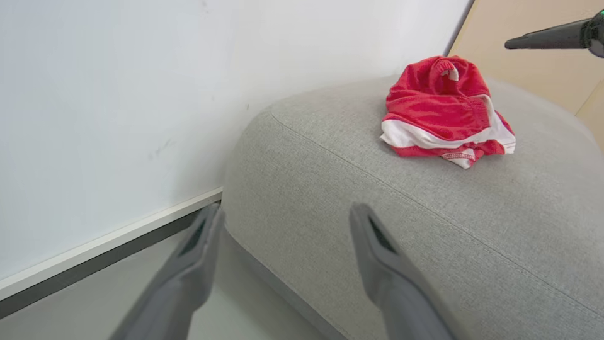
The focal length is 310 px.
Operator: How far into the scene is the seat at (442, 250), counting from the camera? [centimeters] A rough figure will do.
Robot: 33
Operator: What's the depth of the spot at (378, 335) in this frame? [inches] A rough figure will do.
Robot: 15
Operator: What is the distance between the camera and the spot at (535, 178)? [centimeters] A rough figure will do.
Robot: 41
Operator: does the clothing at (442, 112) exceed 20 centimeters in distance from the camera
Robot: Yes.
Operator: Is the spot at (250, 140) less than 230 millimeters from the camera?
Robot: No.
